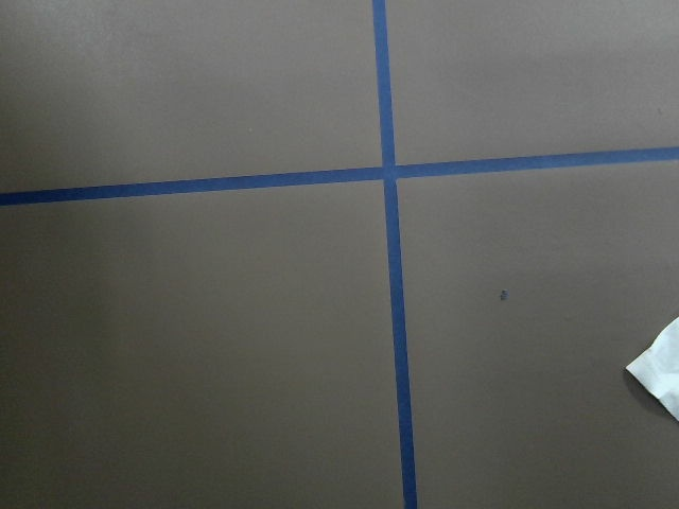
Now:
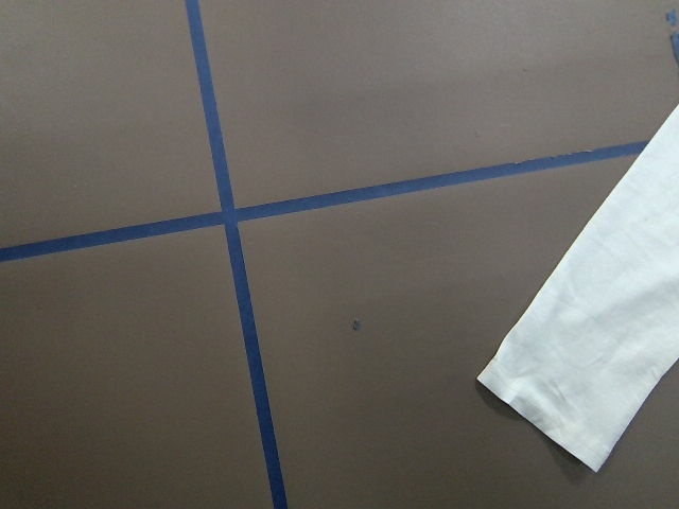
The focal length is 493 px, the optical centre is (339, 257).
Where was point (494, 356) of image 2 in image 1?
[649, 348]
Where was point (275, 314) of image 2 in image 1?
[423, 273]
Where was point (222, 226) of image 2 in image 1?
[381, 181]
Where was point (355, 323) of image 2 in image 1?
[503, 293]
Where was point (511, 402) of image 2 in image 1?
[662, 397]
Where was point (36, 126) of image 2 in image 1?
[220, 70]
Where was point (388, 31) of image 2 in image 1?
out of view
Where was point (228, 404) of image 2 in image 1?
[369, 353]
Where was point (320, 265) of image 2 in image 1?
[474, 230]
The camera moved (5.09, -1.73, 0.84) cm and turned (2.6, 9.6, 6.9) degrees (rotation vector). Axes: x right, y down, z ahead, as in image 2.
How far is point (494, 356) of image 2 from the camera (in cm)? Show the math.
Same point in image 1: (649, 348)
Lens distortion: small
Corrected for the turn = (649, 348) rotated by (-2.6, -9.6, -6.9) degrees = (555, 332)
Parallax in x = 555 - 494 = 61 px
Pixels from centre = 555 - 339 = 216 px
Depth = (focal length · move right - pixels from centre · move ahead) / parallax = (493 · 5.09 - 216 · 0.84) / 61 = (2509.37 - 181.44) / 61 = 2327.93 / 61 = 38.2 cm
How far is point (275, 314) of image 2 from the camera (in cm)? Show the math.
Same point in image 1: (423, 273)
Lens distortion: small
Corrected for the turn = (423, 273) rotated by (-2.6, -9.6, -6.9) degrees = (342, 290)
Parallax in x = 342 - 275 = 67 px
Pixels from centre = 342 - 339 = 3 px
Depth = (focal length · move right - pixels from centre · move ahead) / parallax = (493 · 5.09 - 3 · 0.84) / 67 = (2509.37 - 2.52) / 67 = 2506.85 / 67 = 37.4 cm
